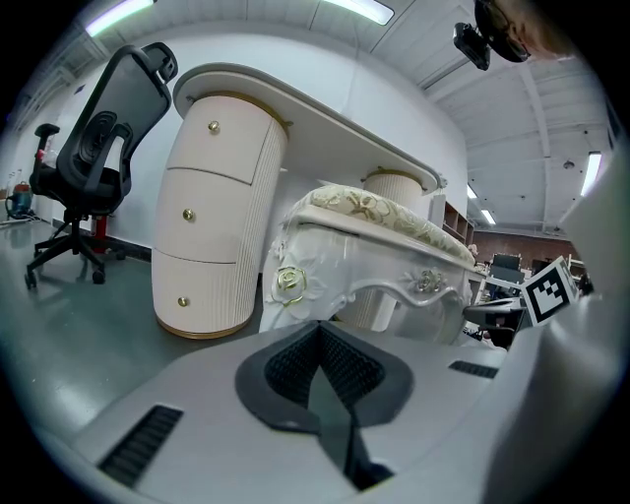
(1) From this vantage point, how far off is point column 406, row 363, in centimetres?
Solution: ~5.3 cm
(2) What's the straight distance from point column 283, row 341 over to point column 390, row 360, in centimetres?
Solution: ~6.0 cm
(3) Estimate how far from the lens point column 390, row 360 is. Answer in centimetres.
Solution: ~5.6 cm
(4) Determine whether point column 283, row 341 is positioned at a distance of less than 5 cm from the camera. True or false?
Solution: False
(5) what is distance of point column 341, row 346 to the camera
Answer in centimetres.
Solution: ~7.9 cm
